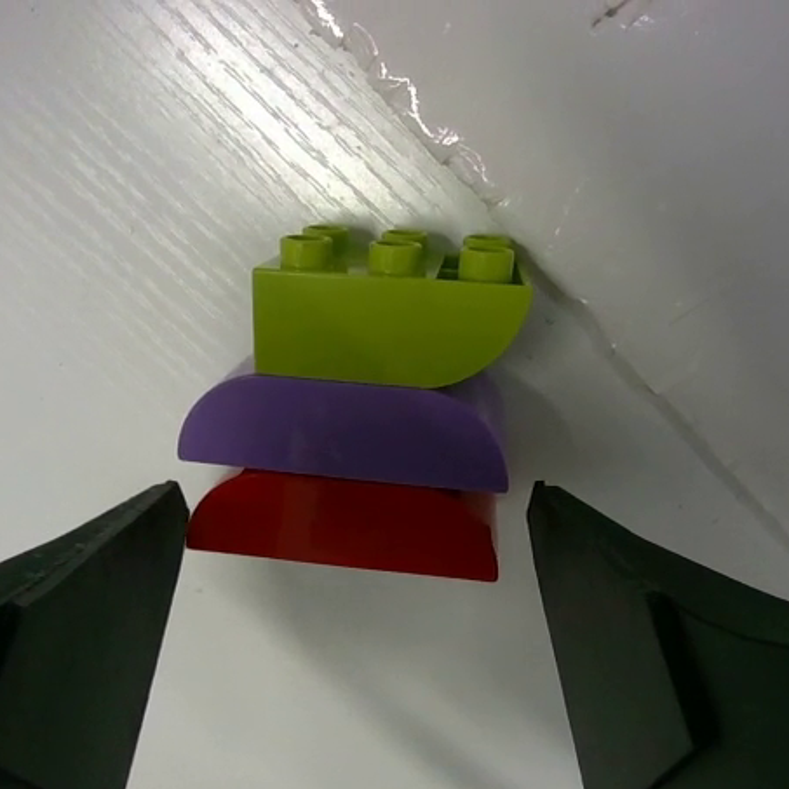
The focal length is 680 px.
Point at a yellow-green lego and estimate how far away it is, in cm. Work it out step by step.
Location: (392, 312)
Opposite edges: (253, 298), (524, 316)
Size in the image = sqrt((524 - 253)^2 + (316 - 298)^2) = 272 px
True size: about 4.7 cm
Distance = focal length * true size / size in the image = 680 * 4.7 / 272 = 11.8 cm
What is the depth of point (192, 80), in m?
0.14
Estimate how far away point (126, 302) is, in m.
0.15
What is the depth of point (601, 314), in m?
0.14
